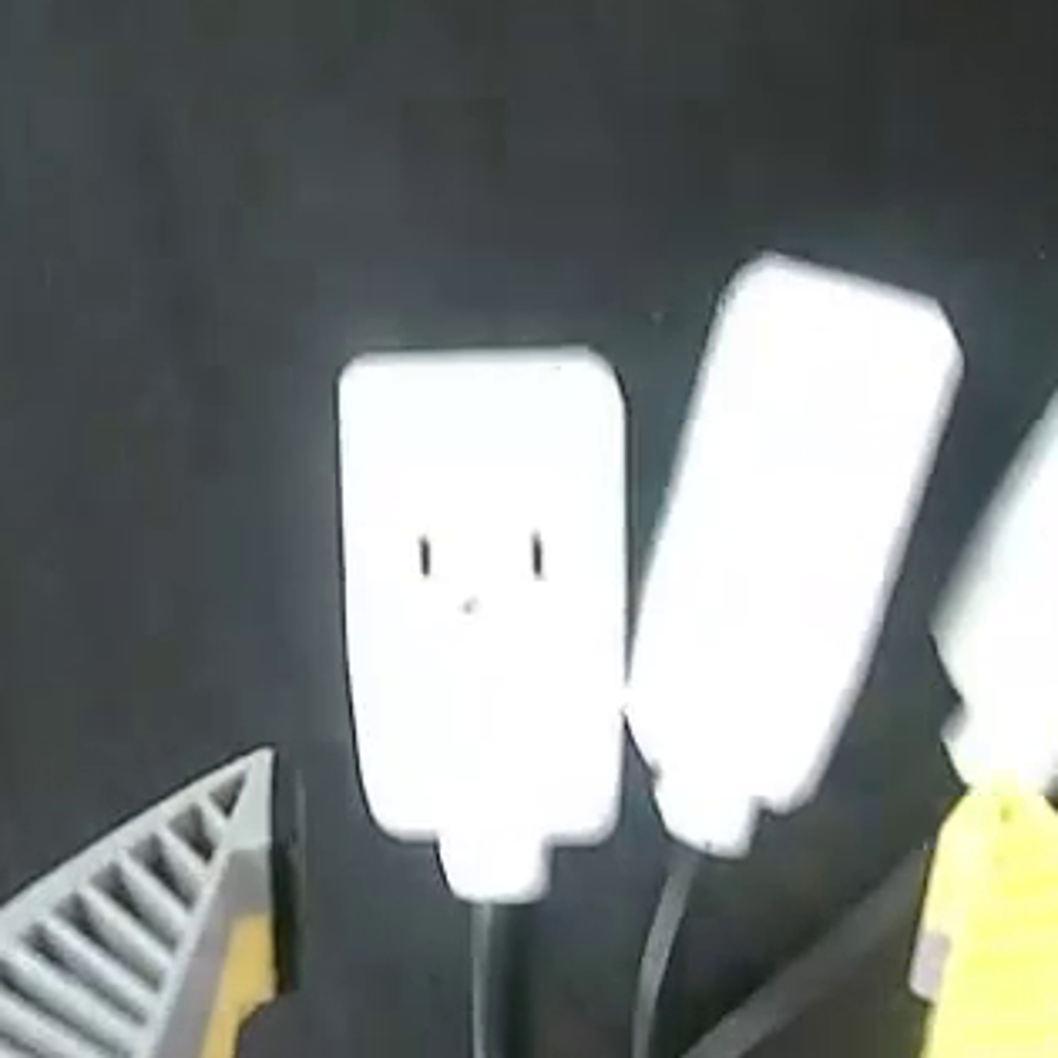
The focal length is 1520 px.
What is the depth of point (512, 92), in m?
0.178
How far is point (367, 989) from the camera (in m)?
0.187
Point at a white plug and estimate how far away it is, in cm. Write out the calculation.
Pixel: (478, 455)
Opposite edges: (480, 355), (489, 899)
Size in pixels = √((489 − 480)² + (899 − 355)²) = 544 px
Physical size ≈ 6.1 cm
Distance from the camera = focal length × physical size / size in pixels = 1520 × 6.1 / 544 = 17.0 cm
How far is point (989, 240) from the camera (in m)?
0.171
